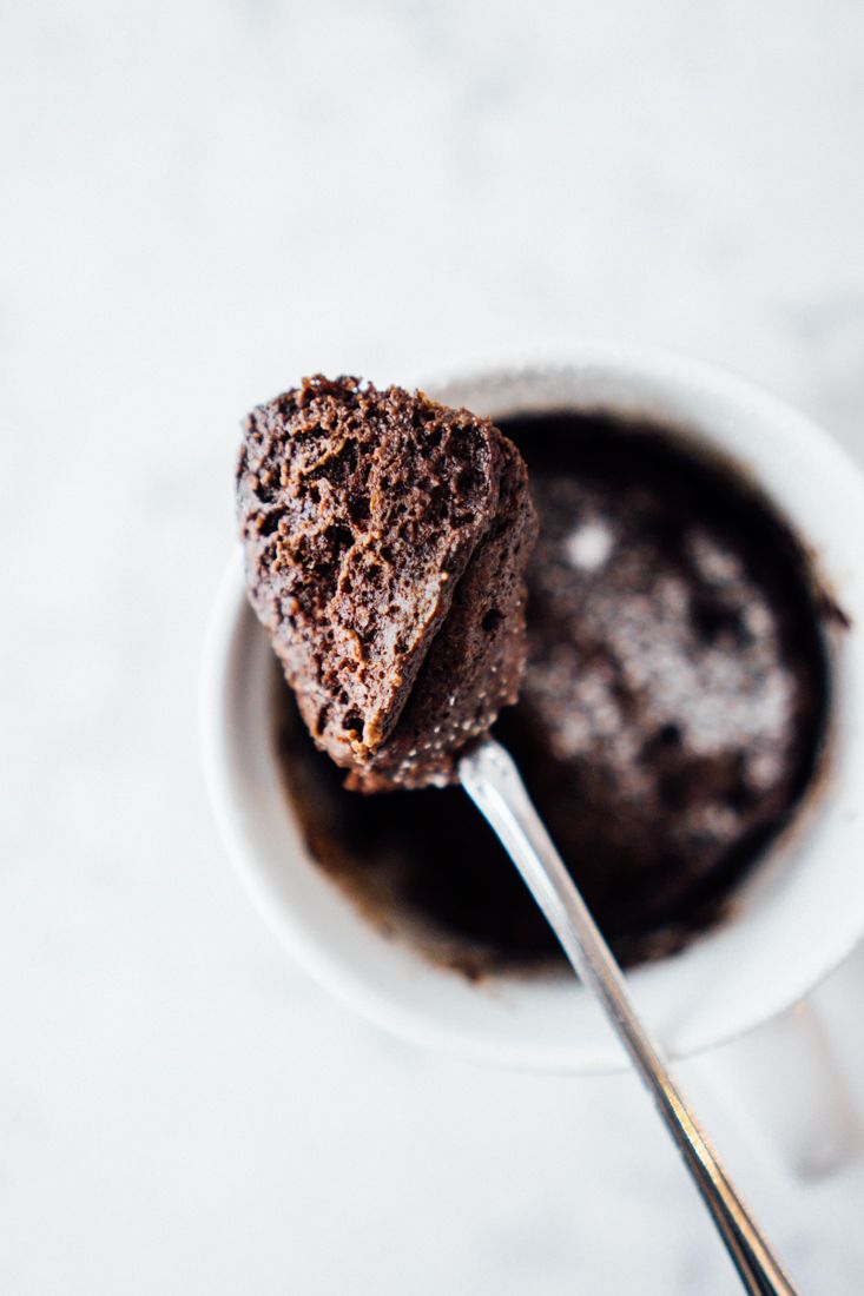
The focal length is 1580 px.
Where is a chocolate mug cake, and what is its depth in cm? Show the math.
Position in the image: (611, 712)
Endpoints: (448, 957), (756, 490)
Apparent size = √((756 - 448)² + (957 - 490)²) = 559 px
Real size ≈ 8.1 cm
Depth = focal length × real size / apparent size = 1580 × 8.1 / 559 = 22.9 cm
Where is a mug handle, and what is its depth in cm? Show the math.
Position in the image: (790, 1092)
Endpoints: (751, 1031), (839, 1169)
Apparent size = √((839 - 751)² + (1169 - 1031)²) = 164 px
Real size ≈ 2.2 cm
Depth = focal length × real size / apparent size = 1580 × 2.2 / 164 = 21.2 cm
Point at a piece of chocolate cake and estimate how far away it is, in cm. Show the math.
Position in the image: (386, 570)
Endpoints: (347, 379), (436, 785)
Apparent size = √((436 - 347)² + (785 - 379)²) = 416 px
Real size ≈ 4.6 cm
Depth = focal length × real size / apparent size = 1580 × 4.6 / 416 = 17.5 cm
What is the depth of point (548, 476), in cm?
22.8
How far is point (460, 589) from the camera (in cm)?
17.3
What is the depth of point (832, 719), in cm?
22.3
